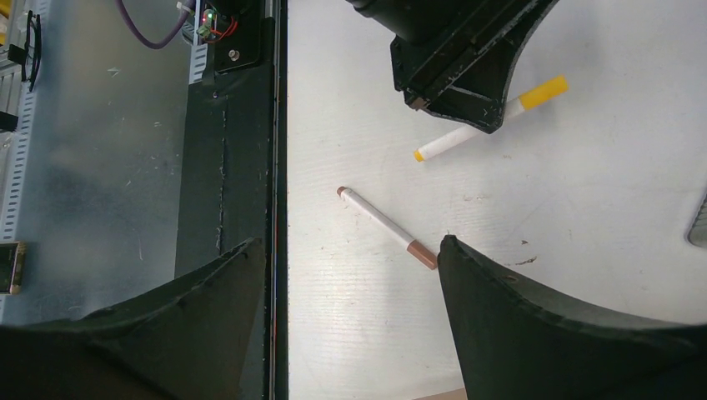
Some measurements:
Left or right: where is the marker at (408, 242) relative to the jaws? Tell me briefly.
From what I can see, right.
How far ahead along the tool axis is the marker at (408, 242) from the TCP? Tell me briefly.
Approx. 10.8 cm.
